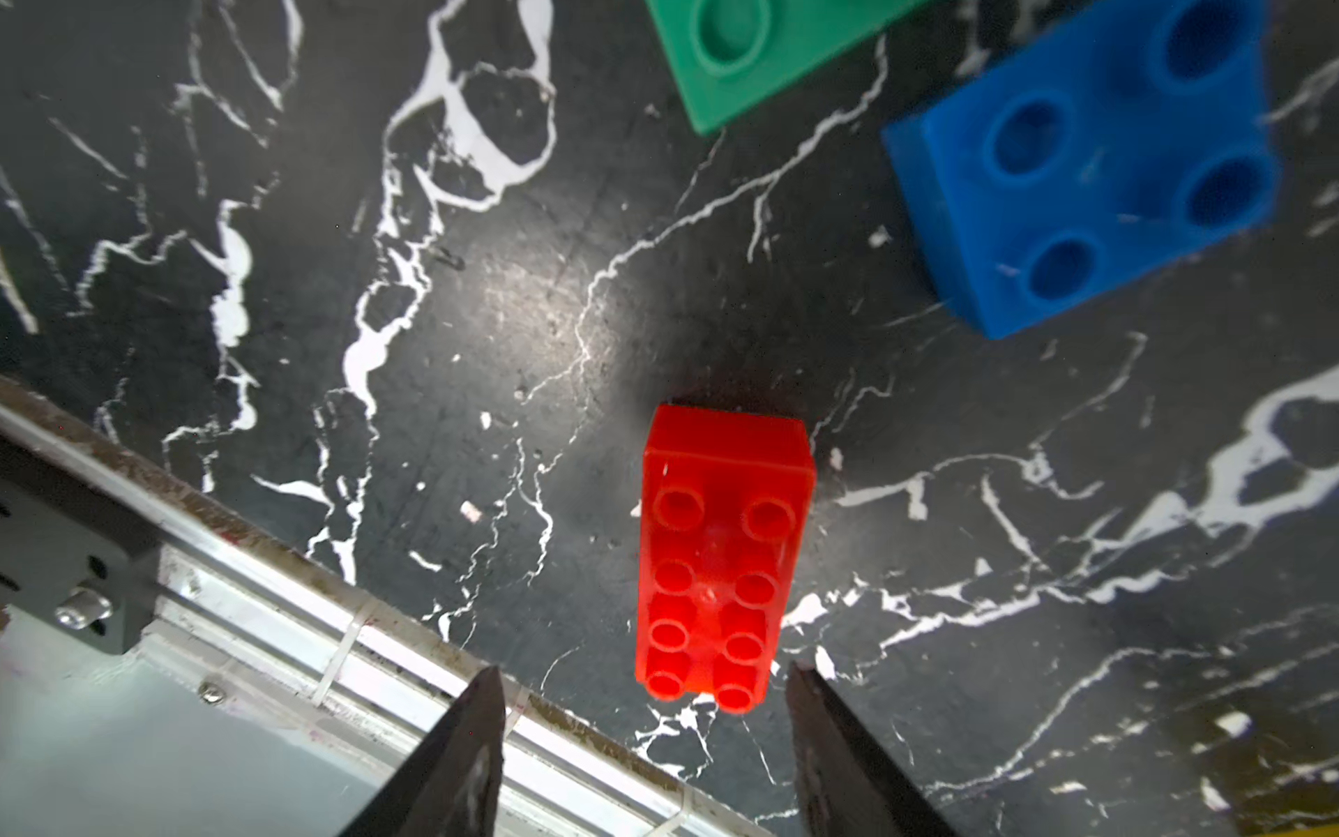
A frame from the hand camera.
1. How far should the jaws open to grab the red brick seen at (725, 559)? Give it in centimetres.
3.0
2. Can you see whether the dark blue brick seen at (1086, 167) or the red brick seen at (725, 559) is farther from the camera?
red brick
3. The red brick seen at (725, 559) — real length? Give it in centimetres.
6.1
